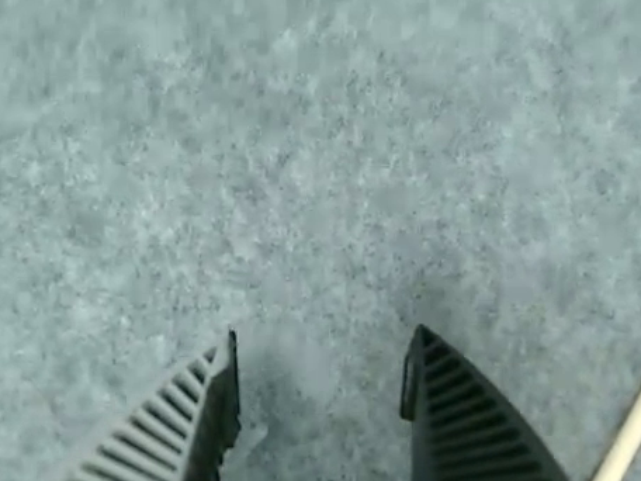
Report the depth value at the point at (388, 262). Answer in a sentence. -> The picture puts the point at (388, 262) at a depth of 164 millimeters.
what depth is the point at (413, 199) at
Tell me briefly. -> The depth of the point at (413, 199) is 168 millimeters.
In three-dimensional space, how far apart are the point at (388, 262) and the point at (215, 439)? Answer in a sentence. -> The segment joining the point at (388, 262) and the point at (215, 439) has a length of 74 millimeters.
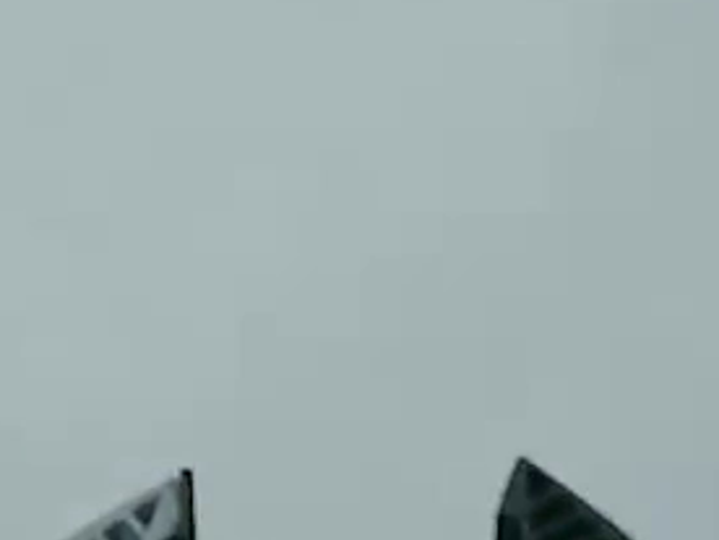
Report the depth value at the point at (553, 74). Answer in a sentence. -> The picture puts the point at (553, 74) at a depth of 421 millimeters.
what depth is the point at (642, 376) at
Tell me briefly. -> The depth of the point at (642, 376) is 455 millimeters.
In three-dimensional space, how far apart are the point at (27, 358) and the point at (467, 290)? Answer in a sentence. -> The segment joining the point at (27, 358) and the point at (467, 290) has a length of 182 millimeters.
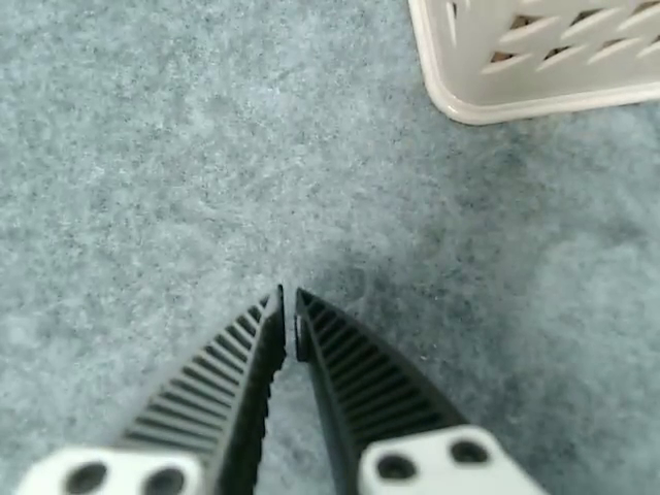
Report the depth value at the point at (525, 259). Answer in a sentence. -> The picture puts the point at (525, 259) at a depth of 157 millimeters.
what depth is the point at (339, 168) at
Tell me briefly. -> The depth of the point at (339, 168) is 166 millimeters.
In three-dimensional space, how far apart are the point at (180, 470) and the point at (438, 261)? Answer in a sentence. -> The segment joining the point at (180, 470) and the point at (438, 261) has a length of 110 millimeters.
